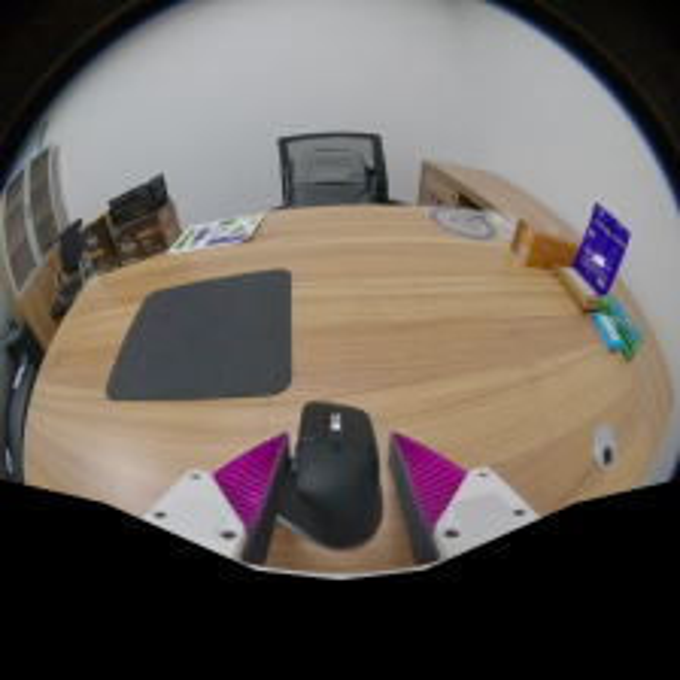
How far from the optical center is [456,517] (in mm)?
69

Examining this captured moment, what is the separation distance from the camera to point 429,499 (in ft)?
0.289

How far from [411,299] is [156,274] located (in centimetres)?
44.8

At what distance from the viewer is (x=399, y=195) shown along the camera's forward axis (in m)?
1.539

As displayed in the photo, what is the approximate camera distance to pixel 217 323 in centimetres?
30.7

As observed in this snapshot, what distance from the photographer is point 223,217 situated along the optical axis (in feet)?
4.992

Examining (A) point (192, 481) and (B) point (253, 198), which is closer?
(A) point (192, 481)

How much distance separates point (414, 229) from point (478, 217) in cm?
22.6

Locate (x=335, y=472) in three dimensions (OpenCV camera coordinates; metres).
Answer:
(-0.003, 0.084, 0.153)

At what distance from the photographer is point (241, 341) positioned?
286 mm

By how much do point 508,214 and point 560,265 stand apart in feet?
0.941

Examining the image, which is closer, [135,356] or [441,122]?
[135,356]

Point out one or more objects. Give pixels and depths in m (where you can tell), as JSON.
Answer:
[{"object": "black computer mouse", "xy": [335, 478], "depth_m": 0.150}, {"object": "purple box", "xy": [599, 250]}, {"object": "wooden table", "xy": [396, 289], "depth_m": 0.346}, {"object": "black office chair", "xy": [335, 168], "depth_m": 0.812}, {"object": "dark grey mouse mat", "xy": [204, 335], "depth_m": 0.293}, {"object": "shelf", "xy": [47, 244]}]

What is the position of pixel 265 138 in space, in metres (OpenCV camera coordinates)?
(-0.442, -1.188, 1.183)

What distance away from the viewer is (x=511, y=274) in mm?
383

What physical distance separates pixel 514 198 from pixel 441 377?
96.0 centimetres

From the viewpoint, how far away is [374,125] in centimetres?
118.0

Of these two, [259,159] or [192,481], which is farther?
[259,159]
